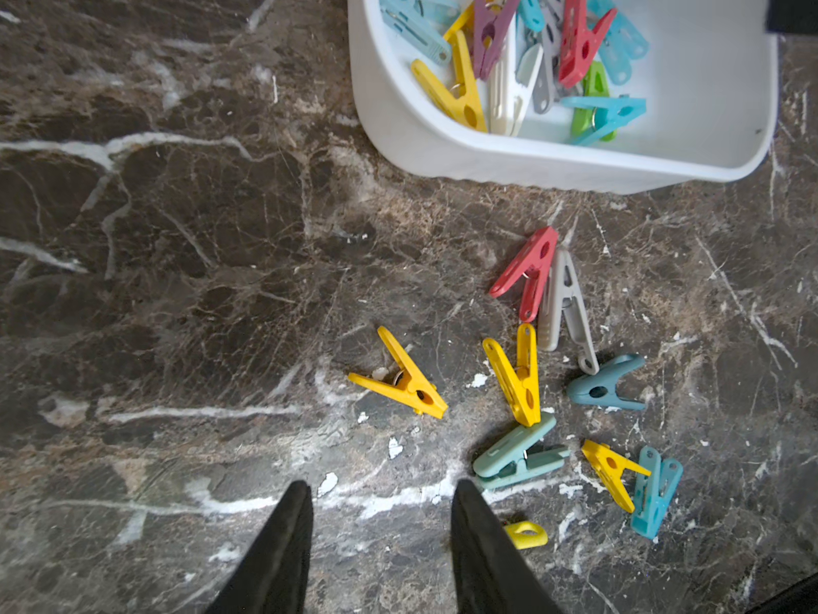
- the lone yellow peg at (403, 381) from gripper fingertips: 90 millimetres
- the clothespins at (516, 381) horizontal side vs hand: right
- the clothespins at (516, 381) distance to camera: 200 millimetres
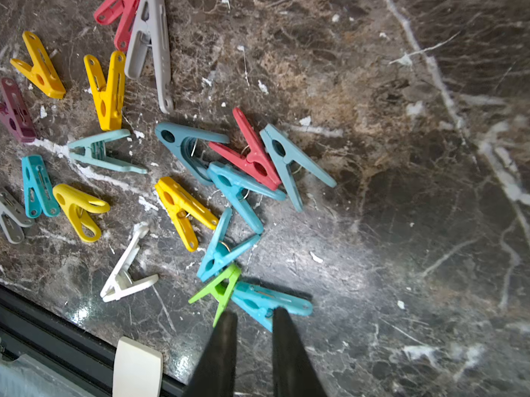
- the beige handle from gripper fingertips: 208 millimetres
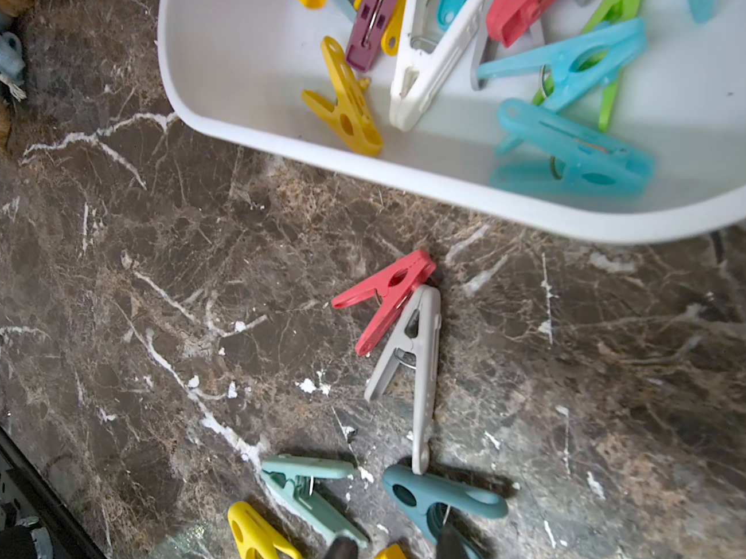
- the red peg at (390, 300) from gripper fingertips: 107 millimetres
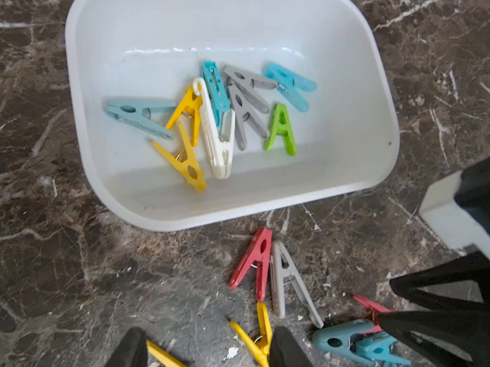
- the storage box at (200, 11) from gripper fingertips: 222 millimetres
